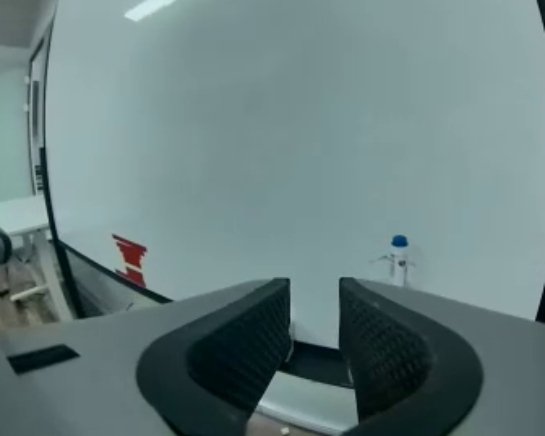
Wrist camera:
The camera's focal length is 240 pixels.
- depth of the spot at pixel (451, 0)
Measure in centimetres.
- 12.6 cm.
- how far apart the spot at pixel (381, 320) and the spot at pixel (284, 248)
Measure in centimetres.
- 21.2 cm.
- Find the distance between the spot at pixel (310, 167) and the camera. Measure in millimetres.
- 245 mm.
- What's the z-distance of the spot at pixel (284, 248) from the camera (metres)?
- 0.290 m.
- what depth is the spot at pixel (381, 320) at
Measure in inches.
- 3.1 in.
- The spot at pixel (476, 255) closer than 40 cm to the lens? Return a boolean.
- True
